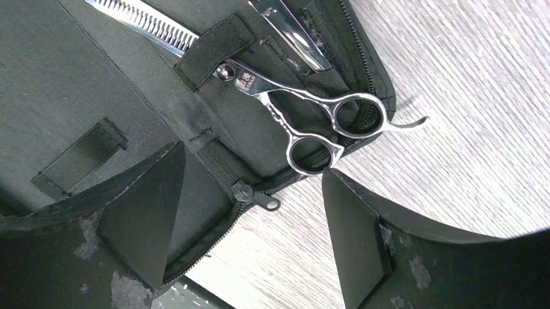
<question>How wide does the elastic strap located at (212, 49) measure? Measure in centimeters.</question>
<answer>1.5 cm</answer>
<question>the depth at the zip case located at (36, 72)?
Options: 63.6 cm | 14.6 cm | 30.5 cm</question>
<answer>14.6 cm</answer>
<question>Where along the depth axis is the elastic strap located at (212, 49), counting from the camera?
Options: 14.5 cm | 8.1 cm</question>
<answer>14.5 cm</answer>
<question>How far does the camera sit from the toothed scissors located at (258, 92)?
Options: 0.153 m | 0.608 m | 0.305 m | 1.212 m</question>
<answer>0.153 m</answer>
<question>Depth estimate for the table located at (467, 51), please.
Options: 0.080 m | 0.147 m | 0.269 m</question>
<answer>0.147 m</answer>
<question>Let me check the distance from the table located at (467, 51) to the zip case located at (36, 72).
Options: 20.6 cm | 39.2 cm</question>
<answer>20.6 cm</answer>
